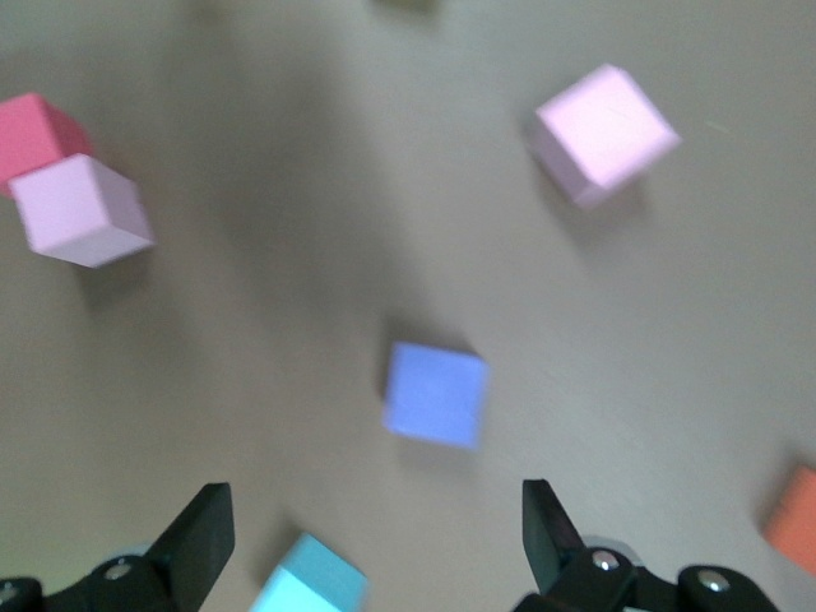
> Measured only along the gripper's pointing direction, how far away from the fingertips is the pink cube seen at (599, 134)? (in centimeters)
17.9cm
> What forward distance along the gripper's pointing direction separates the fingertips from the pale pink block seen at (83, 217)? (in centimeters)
22.0cm
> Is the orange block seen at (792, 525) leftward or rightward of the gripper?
right
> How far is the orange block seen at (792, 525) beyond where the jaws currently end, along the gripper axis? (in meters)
0.167m
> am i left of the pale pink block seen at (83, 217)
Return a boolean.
false
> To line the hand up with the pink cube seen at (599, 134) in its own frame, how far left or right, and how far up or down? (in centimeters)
right: 13.8cm; up: 15.5cm
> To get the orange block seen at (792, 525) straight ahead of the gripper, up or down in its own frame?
down
